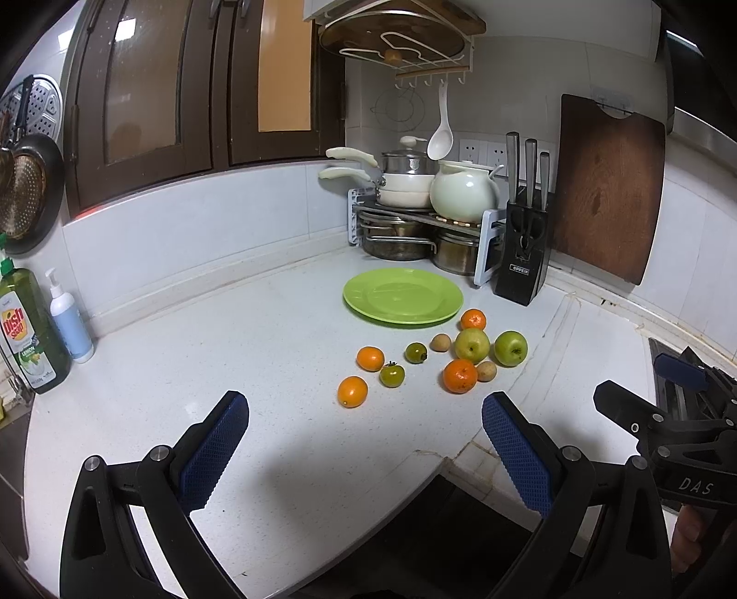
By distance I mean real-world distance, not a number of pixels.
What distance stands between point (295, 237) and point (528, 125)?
2.181 ft

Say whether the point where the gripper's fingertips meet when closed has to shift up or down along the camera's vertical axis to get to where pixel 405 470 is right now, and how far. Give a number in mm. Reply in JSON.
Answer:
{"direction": "down", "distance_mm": 115}

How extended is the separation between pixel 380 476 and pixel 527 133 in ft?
2.465

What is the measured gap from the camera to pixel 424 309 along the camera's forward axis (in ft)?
1.609

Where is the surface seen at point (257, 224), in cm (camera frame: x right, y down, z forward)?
(-25.3, -20.7, 60.8)

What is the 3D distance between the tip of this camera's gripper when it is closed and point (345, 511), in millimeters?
155

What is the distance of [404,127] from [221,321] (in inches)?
26.51

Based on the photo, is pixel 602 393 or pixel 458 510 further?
pixel 458 510

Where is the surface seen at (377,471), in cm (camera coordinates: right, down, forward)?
(1.2, 15.0, 23.7)

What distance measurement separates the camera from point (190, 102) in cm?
40.9

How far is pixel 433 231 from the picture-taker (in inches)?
26.92

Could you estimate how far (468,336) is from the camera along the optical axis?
0.357m

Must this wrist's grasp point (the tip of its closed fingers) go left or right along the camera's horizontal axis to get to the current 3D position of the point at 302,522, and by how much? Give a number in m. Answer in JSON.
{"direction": "left", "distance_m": 0.054}

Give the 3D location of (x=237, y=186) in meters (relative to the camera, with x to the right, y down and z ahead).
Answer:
(-0.281, -0.278, 0.535)

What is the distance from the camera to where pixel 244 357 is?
381 mm

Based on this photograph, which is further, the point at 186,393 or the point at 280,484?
the point at 186,393

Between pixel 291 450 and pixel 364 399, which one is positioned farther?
pixel 364 399

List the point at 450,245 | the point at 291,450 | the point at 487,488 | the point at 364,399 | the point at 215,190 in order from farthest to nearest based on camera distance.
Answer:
the point at 450,245 → the point at 215,190 → the point at 364,399 → the point at 291,450 → the point at 487,488

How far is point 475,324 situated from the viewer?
0.411 m

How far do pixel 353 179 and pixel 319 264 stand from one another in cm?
27.5

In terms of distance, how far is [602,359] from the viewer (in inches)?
14.07

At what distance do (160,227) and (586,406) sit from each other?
793mm

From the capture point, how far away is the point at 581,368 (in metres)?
0.343

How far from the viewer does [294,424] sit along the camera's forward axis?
0.933ft

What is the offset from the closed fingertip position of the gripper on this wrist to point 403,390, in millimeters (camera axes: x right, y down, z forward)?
(46, 59, 201)

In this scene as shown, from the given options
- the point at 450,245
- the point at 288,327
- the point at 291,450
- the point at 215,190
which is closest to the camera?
the point at 291,450

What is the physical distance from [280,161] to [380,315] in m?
0.505
